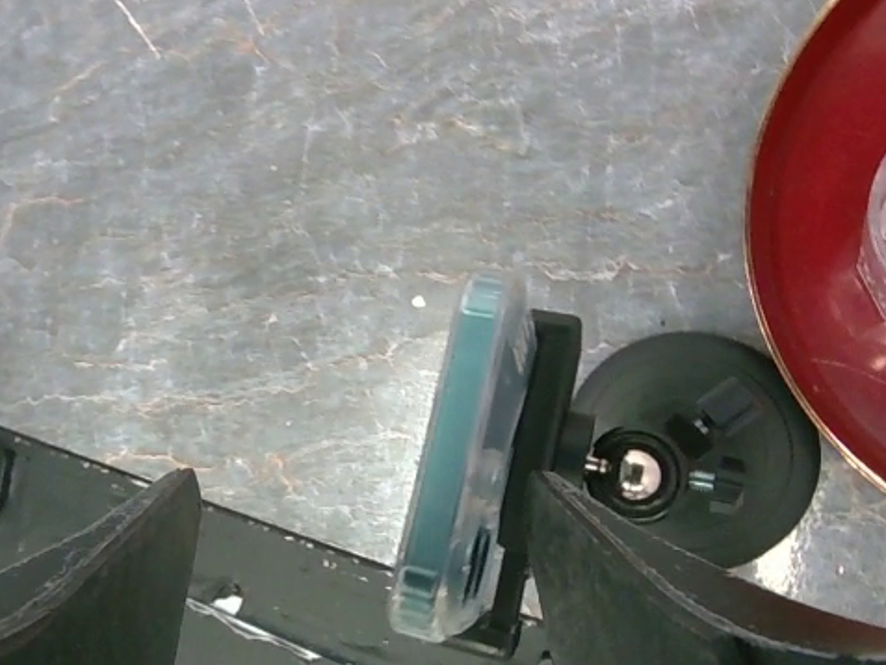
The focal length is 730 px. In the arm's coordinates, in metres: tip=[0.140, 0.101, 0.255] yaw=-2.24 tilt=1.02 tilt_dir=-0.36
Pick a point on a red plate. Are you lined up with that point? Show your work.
Red plate: at (885, 385)
Where the gripper would land if it went straight down: (587, 457)
Offset right in the picture ≈ 0.127 m
Offset up in the picture ≈ 0.030 m
Picture right, in the arm's axes = (cos(yaw), sin(yaw)) = (cos(-2.24), sin(-2.24)) = (-0.620, -0.784)
Picture up, in the arm's axes = (-sin(yaw), cos(yaw)) = (0.784, -0.620)
Move = offset right * picture right + offset up * picture up = 0.127 * (-0.620, -0.784) + 0.030 * (0.784, -0.620) = (-0.055, -0.118) m
Target = tip + move = (0.140, 0.101) + (-0.055, -0.118) = (0.085, -0.017) m
Distance to move = sqrt((-0.055)^2 + (-0.118)^2) = 0.130 m
Lined up (within 0.02 m)? 0.130 >= 0.02, so no
